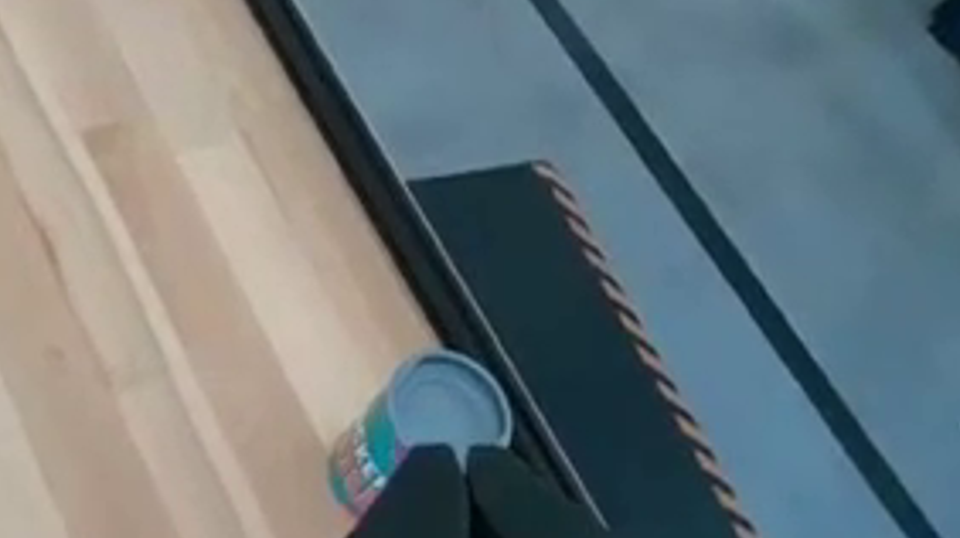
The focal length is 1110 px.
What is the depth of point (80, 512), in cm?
52.4
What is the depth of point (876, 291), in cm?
217.1
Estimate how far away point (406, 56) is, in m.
2.019
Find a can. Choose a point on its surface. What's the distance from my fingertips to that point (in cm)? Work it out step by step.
Where the fingertips would meet: pixel (446, 504), depth ≈ 10.9 cm
Can: pixel (444, 400), depth ≈ 53.0 cm
Forward = object depth - fingertip depth = 53.0 - 10.9 = 42.1 cm
Right of the fingertips ≈ 4.0 cm
Down from the fingertips ≈ 2.2 cm
Distance = √(forward² + right² + down²) = √(42.1² + 4.0² + 2.2²) = 42.3 cm
